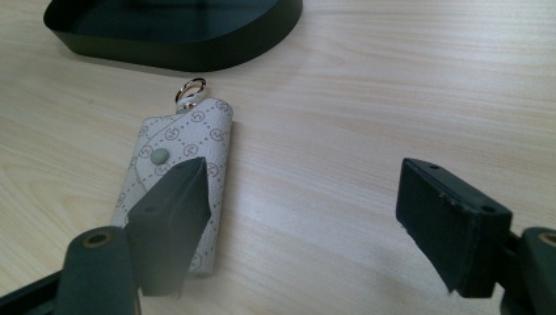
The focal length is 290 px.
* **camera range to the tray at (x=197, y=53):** 0.222 m
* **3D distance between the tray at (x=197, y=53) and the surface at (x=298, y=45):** 0.080 m
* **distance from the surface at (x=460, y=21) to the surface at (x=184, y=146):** 0.211 m
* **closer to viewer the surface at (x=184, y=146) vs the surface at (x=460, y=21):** The surface at (x=184, y=146)
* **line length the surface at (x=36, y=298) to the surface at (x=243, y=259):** 0.101 m
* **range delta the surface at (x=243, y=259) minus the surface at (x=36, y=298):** 0.093 m
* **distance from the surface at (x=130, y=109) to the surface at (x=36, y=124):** 0.098 m
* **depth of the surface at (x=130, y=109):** 0.233 m
